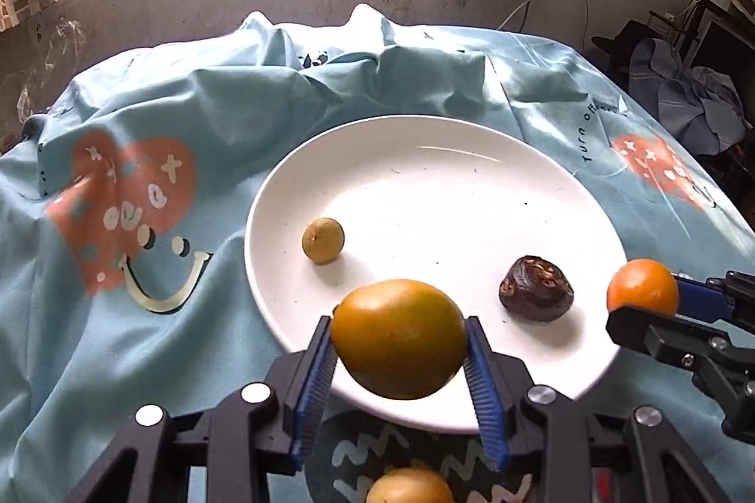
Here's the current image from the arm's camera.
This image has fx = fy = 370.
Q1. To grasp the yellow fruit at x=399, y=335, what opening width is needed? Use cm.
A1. Approx. 4.1 cm

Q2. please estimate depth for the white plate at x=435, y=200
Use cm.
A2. Approx. 28.4 cm

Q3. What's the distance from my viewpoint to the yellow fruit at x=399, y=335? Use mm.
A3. Approx. 99 mm

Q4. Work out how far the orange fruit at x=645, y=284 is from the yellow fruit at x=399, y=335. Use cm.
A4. Approx. 10.5 cm

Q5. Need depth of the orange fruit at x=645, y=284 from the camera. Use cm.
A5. Approx. 12.6 cm

